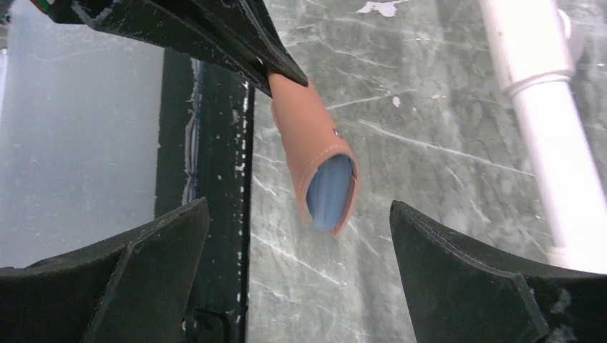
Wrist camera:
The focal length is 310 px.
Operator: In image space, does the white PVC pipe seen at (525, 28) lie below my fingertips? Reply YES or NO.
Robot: NO
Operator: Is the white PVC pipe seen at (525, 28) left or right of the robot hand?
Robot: right
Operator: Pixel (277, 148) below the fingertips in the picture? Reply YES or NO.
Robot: NO
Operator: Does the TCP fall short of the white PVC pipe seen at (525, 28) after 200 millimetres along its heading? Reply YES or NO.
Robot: NO
